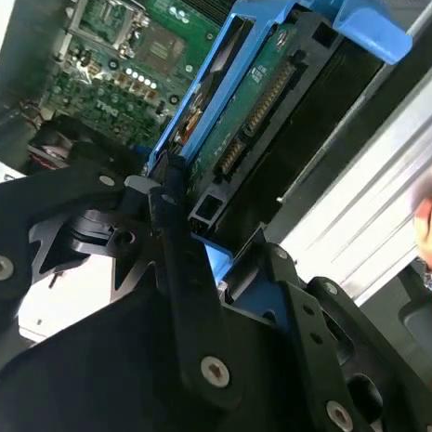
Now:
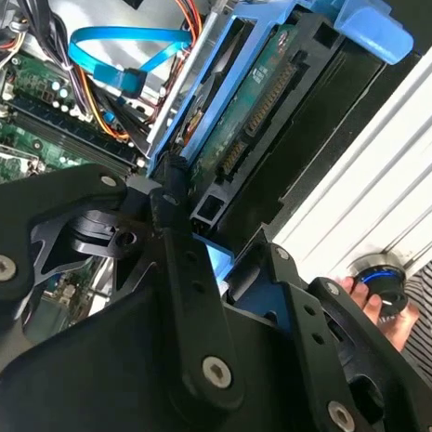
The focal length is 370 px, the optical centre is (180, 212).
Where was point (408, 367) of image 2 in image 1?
on the gripper
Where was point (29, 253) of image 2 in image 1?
on the gripper
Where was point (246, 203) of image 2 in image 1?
moved
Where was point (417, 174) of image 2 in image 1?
out of view
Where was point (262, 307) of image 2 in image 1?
on the gripper
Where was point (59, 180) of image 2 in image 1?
on the gripper
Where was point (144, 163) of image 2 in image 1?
hidden
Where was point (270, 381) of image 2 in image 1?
on the gripper
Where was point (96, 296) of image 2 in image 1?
hidden
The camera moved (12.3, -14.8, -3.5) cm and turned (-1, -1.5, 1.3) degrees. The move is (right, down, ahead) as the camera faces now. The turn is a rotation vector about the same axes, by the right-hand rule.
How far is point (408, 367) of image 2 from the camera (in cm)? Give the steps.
In image 1: it moves with the camera, so can't triangulate
Estimated depth ≈ 9.4 cm
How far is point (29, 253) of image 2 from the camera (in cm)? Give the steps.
In image 1: it moves with the camera, so can't triangulate
Estimated depth ≈ 7.3 cm
